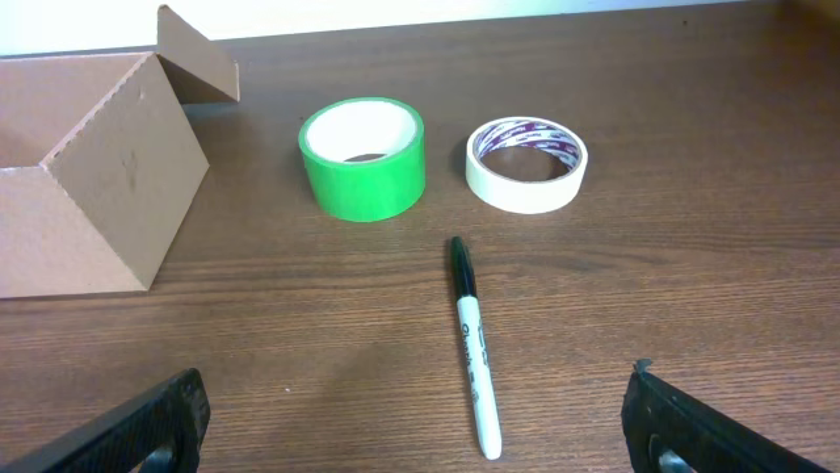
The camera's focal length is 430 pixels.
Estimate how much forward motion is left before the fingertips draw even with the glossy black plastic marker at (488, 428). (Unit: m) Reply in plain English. Depth-wise, along the approach, the glossy black plastic marker at (488, 428) lies in front of the fingers by 0.074 m.
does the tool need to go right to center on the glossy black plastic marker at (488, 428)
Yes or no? yes
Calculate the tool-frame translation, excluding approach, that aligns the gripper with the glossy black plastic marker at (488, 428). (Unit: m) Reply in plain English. To center the glossy black plastic marker at (488, 428) on the tool axis, the gripper moves 0.034 m right and 0.097 m down.
